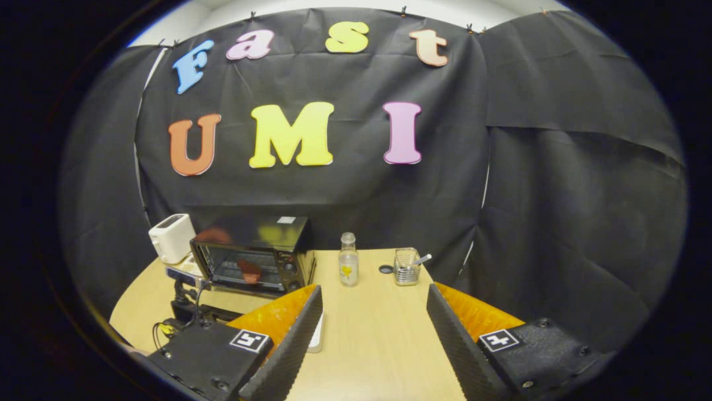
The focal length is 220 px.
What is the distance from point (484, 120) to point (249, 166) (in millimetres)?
1079

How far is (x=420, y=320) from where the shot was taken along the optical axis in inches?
17.25

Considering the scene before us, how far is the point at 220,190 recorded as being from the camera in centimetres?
80.9

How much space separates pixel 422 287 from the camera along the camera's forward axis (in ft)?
1.888

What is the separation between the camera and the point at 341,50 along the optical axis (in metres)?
0.704

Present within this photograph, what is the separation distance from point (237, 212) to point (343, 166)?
1.719 ft

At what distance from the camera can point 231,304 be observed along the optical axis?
46.0cm

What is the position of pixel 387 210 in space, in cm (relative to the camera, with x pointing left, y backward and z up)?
(-13.6, -88.8, -4.6)

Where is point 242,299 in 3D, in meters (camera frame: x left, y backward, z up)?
(0.341, -0.491, -0.321)

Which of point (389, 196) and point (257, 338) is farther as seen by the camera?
point (389, 196)

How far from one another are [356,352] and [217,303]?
1.400 feet

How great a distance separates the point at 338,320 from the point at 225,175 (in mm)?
783

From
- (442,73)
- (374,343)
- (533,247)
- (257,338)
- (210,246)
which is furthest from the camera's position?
(442,73)

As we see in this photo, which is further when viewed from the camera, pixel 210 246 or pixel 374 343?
pixel 210 246

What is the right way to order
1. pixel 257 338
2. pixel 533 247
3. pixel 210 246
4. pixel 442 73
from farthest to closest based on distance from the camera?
pixel 442 73, pixel 533 247, pixel 210 246, pixel 257 338

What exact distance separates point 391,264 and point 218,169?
85.3 cm

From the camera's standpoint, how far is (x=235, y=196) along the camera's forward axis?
0.824 m

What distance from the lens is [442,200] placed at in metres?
0.886

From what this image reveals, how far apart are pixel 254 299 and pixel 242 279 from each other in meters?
0.089

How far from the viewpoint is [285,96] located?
0.750 meters

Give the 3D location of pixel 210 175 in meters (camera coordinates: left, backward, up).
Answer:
(0.664, -0.788, 0.133)

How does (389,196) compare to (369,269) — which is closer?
(369,269)

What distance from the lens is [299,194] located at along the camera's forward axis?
85.4 centimetres
